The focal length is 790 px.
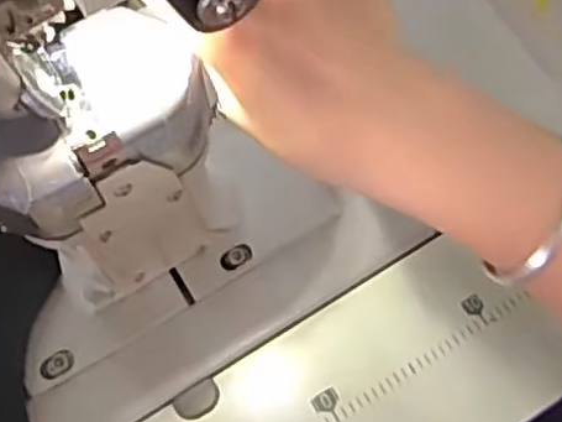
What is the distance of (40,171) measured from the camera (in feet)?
0.949

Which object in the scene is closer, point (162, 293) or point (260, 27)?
point (260, 27)

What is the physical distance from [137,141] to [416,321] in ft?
0.702

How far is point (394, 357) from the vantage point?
444mm

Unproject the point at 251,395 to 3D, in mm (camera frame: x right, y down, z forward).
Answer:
(-16, 103, 441)

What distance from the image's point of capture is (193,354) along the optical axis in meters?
0.444

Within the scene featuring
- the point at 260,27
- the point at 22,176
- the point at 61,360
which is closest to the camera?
the point at 260,27

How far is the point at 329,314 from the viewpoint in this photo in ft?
1.472

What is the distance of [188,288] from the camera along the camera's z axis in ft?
1.472

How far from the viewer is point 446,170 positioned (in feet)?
0.932

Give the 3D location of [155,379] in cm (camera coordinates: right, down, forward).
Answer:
(-6.9, 9.3, 44.1)

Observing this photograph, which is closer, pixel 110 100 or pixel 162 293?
pixel 110 100

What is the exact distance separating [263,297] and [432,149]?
195 millimetres

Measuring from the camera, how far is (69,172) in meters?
0.293

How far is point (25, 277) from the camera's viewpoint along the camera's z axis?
44.4cm

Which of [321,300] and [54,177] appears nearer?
[54,177]

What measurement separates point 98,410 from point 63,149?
19.6cm

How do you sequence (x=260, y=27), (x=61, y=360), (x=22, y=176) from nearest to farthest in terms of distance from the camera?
1. (x=260, y=27)
2. (x=22, y=176)
3. (x=61, y=360)

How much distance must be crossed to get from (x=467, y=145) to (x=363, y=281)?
0.591 feet

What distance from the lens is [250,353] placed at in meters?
0.446

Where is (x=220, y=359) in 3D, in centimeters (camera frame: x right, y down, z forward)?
(-3.4, 8.3, 44.5)

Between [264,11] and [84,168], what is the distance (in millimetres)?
92

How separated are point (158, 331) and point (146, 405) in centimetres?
4.1
